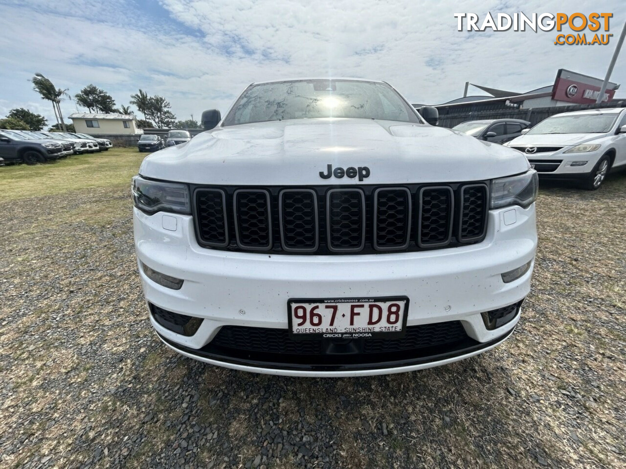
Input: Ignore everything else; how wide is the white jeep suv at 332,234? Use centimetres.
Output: 162.2 centimetres
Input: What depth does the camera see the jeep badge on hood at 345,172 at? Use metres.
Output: 1.357 metres
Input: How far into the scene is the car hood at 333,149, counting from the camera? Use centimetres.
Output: 142.2 centimetres
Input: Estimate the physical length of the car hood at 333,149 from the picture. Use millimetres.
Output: 1564 millimetres
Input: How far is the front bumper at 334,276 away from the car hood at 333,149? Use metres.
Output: 0.508 metres
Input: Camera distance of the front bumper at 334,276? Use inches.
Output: 52.3 inches
